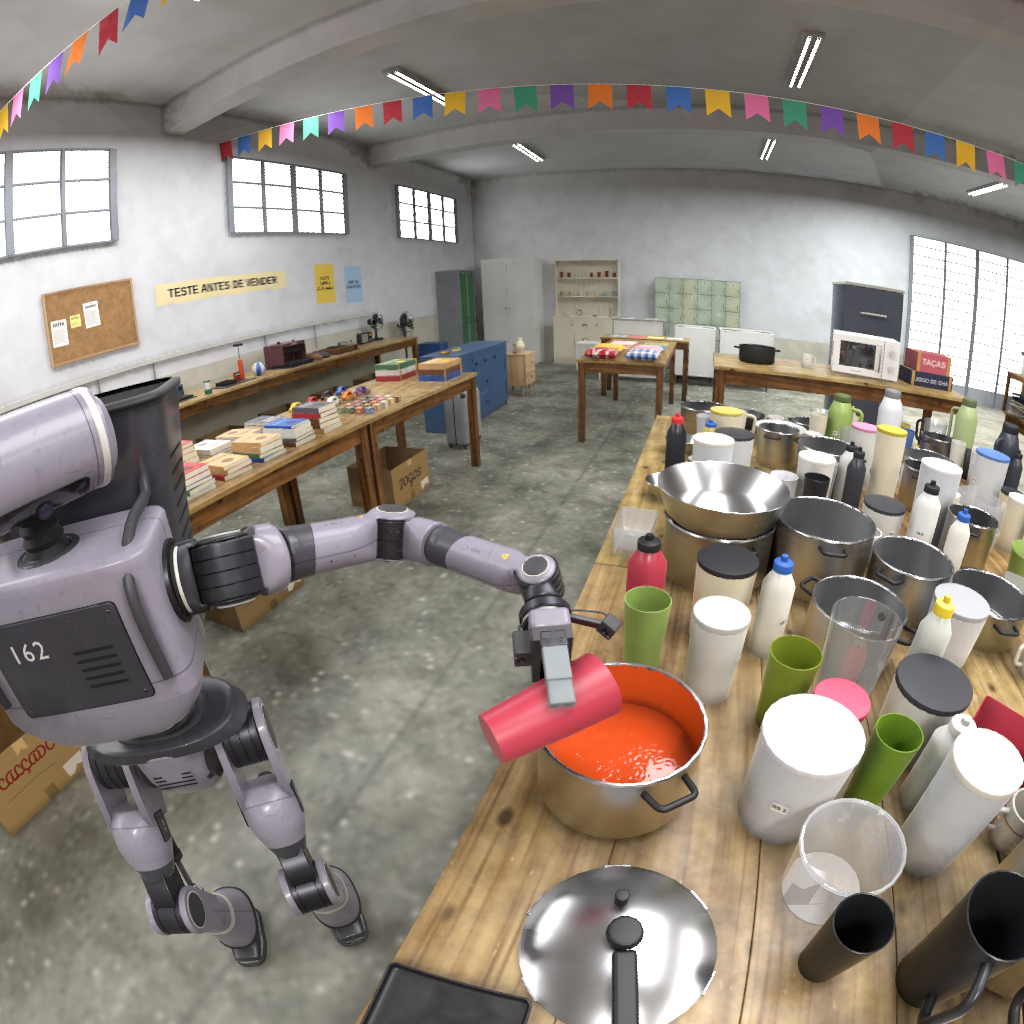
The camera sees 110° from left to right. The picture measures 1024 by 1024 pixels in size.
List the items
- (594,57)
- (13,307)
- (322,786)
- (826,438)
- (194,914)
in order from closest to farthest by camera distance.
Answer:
(194,914)
(322,786)
(826,438)
(13,307)
(594,57)

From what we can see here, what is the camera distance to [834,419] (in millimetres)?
1967

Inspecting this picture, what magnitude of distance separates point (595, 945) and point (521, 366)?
6.744 metres

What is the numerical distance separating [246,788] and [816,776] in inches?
37.15

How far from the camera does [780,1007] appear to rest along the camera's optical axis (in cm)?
35.6

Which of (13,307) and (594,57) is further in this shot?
(594,57)

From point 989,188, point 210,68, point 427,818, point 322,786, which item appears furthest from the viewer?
point 989,188

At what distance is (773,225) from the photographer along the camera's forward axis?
7529mm

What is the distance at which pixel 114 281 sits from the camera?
3279 mm

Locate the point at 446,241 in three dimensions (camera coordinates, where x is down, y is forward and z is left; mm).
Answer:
(-4758, 8480, 1152)

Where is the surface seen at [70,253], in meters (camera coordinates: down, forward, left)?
(-2.047, 2.821, 3.496)

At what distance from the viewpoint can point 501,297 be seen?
9.234 meters

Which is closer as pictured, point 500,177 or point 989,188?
point 989,188

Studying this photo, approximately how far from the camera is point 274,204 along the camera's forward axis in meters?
4.800

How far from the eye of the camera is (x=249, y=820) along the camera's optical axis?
79.2 cm

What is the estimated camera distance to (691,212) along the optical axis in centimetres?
795.7

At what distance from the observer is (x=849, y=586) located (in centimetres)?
97.0

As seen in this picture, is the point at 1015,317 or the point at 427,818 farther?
the point at 1015,317

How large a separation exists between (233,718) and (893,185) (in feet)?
34.530

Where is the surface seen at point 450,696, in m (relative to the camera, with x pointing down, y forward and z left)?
(0.714, 1.965, 0.238)

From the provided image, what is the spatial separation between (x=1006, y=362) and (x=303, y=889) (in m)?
11.833

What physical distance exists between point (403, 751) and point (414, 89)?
5.541 metres

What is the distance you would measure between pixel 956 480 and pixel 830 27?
12.485 ft
